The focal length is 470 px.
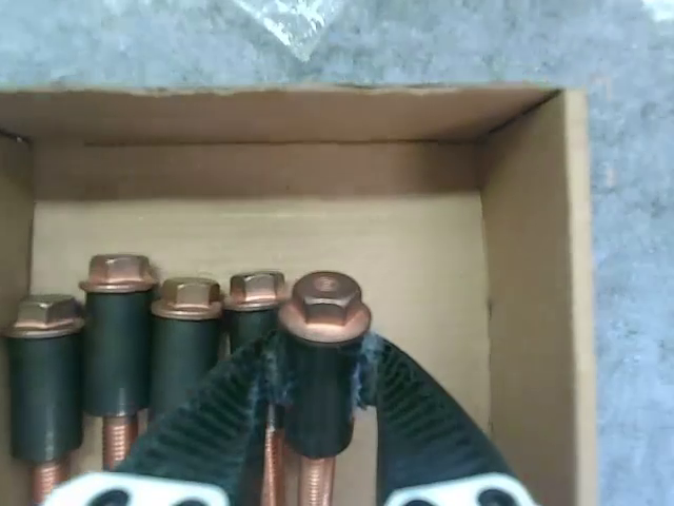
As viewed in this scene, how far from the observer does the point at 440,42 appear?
0.509ft

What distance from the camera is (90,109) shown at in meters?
0.109

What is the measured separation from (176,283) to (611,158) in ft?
0.471

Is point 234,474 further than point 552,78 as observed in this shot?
No

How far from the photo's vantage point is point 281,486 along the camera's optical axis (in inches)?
5.58

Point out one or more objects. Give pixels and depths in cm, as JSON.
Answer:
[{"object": "bolt", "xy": [324, 306], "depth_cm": 10.5}, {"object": "cardboard box", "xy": [574, 265], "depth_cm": 10.3}]

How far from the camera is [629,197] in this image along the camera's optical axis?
0.523ft

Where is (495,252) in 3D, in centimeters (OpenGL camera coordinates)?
(4.4, 0.0, -14.4)

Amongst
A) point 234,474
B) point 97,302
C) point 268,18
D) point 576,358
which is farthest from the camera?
point 268,18

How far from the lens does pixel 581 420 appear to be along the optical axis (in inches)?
4.07

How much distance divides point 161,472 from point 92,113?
0.082 m

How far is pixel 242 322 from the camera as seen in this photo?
13.2cm

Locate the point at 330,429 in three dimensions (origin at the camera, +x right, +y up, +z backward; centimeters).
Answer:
(-0.5, -4.3, -11.5)

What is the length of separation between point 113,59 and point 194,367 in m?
0.098

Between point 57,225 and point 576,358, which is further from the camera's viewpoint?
point 57,225

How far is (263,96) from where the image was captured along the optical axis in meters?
0.104

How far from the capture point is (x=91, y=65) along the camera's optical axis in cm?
14.8

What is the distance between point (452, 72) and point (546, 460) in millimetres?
117
